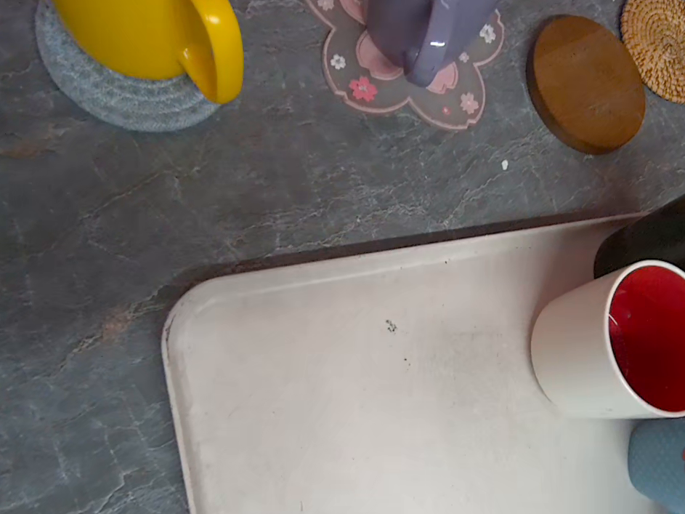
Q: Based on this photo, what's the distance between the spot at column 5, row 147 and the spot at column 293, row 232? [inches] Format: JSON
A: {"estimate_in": 5.9}
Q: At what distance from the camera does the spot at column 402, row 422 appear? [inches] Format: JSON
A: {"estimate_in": 11.4}
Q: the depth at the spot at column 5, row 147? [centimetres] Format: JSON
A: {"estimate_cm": 29.7}
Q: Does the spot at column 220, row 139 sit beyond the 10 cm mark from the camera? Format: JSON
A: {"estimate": true}
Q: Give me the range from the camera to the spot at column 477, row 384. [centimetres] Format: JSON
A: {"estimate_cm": 30.6}
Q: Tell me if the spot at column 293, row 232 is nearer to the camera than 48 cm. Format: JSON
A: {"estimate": true}
